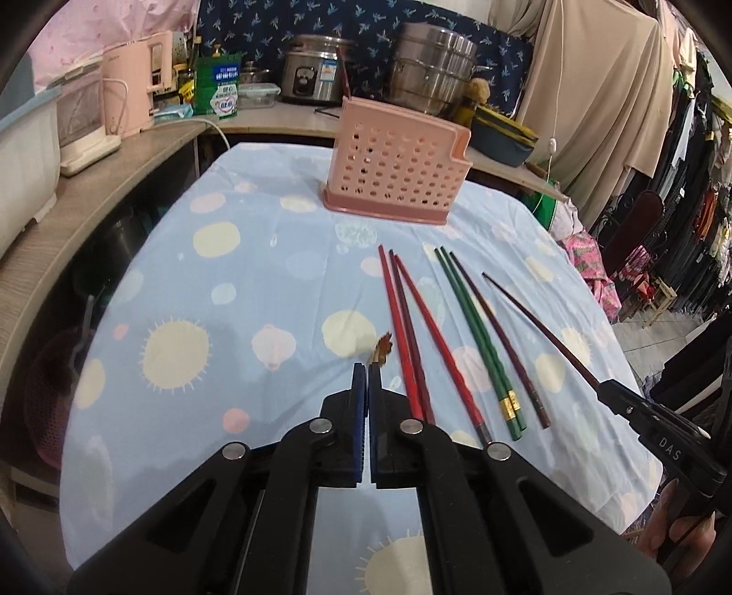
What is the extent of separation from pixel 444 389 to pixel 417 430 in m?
0.153

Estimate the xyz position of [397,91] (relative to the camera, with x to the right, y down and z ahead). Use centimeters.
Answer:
(9.5, -63.9, 70.5)

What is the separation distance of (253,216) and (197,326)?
158 mm

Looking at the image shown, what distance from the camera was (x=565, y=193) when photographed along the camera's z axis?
3.675 ft

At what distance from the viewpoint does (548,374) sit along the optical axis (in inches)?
9.75

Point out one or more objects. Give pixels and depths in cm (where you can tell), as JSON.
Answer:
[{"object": "gold spoon", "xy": [383, 350], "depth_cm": 22.4}, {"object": "holder", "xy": [393, 169], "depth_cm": 31.9}, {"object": "pink kettle", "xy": [133, 87]}, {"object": "rice cooker", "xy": [316, 68], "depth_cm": 64.5}]

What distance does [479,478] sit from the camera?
6.1 cm

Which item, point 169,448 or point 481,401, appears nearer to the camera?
point 169,448

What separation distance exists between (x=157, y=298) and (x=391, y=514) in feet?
0.840

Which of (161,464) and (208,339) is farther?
(208,339)

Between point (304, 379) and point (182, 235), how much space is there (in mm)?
217

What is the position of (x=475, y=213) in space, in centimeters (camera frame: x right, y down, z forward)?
(18.4, -14.2, 43.9)

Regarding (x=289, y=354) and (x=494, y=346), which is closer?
(x=289, y=354)

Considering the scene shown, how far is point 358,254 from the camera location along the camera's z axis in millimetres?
302

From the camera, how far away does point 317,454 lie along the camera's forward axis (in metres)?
0.070

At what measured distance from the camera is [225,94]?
49.6 centimetres

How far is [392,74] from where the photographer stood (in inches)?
26.75

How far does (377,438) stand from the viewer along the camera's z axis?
0.077 metres
